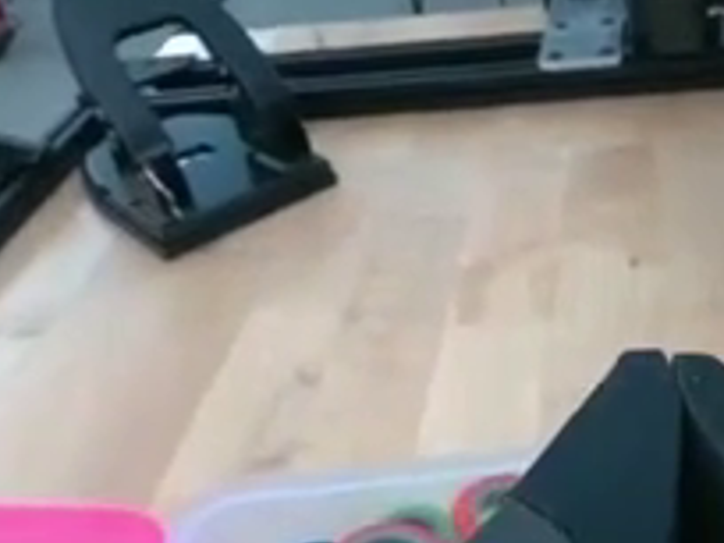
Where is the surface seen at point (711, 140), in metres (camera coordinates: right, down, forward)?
(0.187, -0.070, 0.593)

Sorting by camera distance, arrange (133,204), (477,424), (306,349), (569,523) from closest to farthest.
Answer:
1. (569,523)
2. (477,424)
3. (306,349)
4. (133,204)

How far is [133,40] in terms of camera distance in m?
0.632

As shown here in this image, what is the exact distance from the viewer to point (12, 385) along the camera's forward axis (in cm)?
52.8

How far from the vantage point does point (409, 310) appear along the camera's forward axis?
51.2 centimetres

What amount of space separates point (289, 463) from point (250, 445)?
0.021m

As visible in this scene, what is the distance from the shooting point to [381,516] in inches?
14.09

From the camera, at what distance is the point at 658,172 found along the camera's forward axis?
1.893ft

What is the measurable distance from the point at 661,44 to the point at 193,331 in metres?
0.322

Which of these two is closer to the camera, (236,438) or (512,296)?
(236,438)

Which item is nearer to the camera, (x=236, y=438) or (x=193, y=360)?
(x=236, y=438)

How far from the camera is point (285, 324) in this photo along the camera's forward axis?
1.721 ft

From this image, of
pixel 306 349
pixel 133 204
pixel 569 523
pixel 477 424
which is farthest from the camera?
pixel 133 204

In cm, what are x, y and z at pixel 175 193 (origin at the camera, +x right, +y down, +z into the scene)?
(-8.9, -4.0, 59.9)

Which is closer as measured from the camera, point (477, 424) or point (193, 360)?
point (477, 424)

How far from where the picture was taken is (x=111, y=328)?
0.553m

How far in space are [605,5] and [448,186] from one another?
206 millimetres

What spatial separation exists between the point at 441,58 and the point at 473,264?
0.232 meters

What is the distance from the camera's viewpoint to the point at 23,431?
0.497m

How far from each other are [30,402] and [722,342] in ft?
0.945

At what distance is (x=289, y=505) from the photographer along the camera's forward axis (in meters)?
0.371

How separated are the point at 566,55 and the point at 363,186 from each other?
0.509ft

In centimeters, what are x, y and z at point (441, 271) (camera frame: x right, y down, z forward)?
(3.9, 0.0, 53.6)
